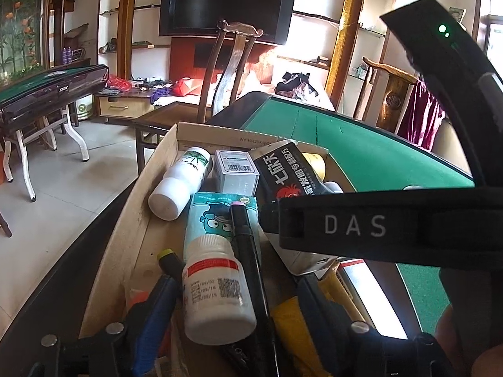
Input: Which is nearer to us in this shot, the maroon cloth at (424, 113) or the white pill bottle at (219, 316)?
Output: the white pill bottle
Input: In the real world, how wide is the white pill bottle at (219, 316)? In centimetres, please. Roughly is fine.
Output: 3 cm
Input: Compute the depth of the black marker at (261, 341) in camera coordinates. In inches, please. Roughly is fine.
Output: 4 in
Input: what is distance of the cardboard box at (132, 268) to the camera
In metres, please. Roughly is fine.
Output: 0.16 m
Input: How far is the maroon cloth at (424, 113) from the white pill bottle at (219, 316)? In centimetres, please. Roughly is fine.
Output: 141 cm
